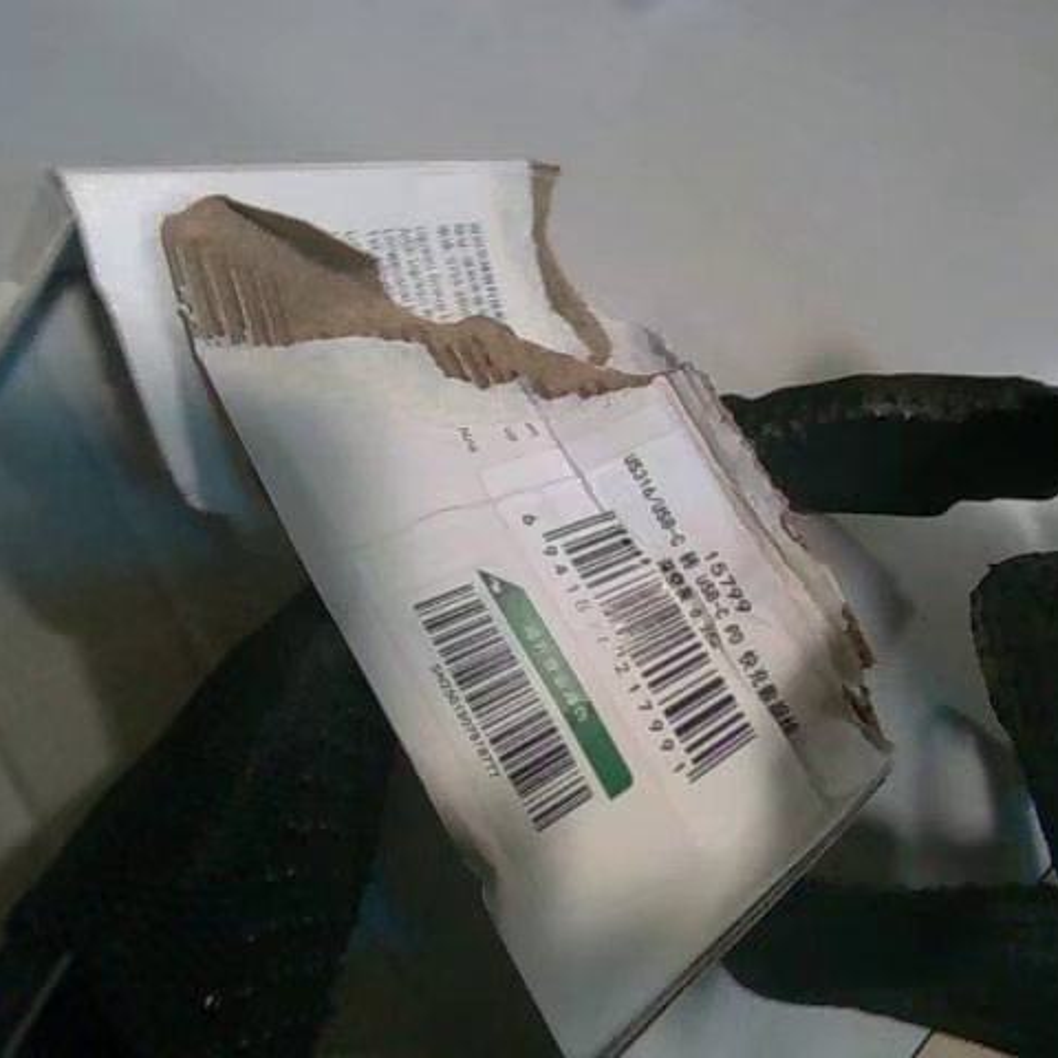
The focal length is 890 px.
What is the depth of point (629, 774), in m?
0.089
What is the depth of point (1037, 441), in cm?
15.5
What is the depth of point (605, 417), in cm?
12.3
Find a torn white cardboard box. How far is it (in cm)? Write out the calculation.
Location: (607, 655)
Edges: (258, 171), (764, 904)
Size in pixels = √((764 - 258)² + (904 - 171)²) = 891 px
Physical size ≈ 10.0 cm
Distance from the camera = focal length × physical size / size in pixels = 890 × 10.0 / 891 = 10.0 cm
